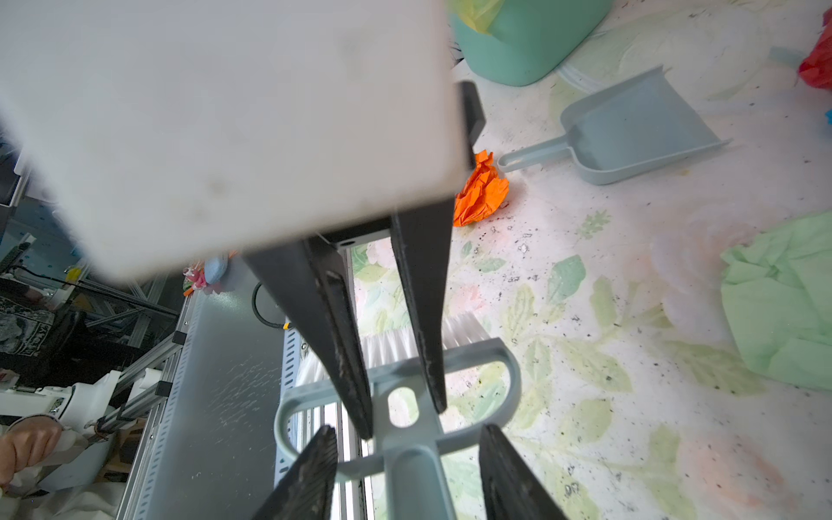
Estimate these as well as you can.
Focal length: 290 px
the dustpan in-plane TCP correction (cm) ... 24.6 to the right, then 7.6 up
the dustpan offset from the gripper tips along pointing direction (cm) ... 28.4
